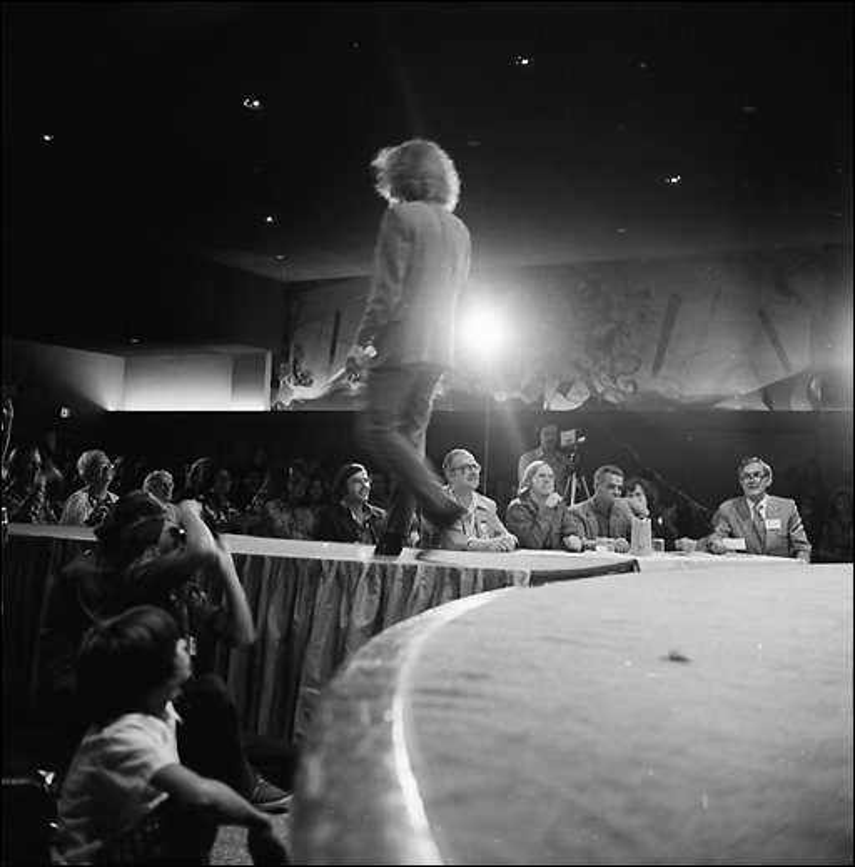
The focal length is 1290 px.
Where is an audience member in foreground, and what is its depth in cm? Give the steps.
Position in the image: (172, 588)
Opposite edges: (109, 515), (263, 809)
Size in pixels = √((263 − 109)² + (809 − 515)²) = 332 px
True size ≈ 122.5 cm
Depth = focal length × true size ÷ size in pixels = 1290 × 122.5 ÷ 332 = 476.0 cm
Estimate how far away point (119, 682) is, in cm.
408.2
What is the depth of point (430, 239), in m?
5.07
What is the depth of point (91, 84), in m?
5.05
